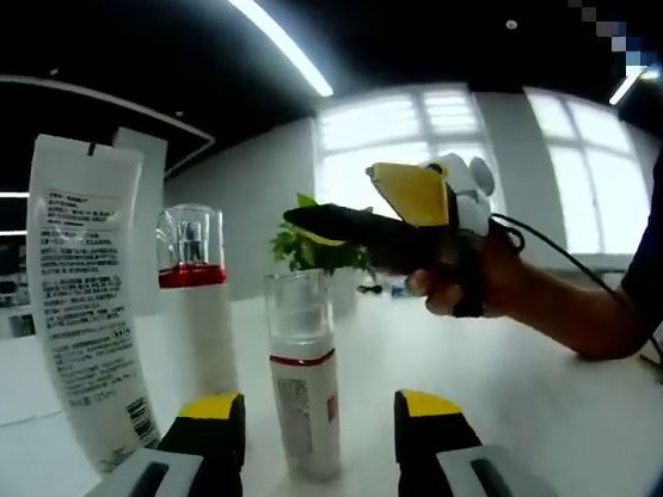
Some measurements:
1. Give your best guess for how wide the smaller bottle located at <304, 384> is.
32 millimetres.
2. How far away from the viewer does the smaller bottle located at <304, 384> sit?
111 millimetres.
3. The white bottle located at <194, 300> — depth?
130 millimetres.
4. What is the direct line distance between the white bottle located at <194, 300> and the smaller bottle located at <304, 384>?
75 millimetres.
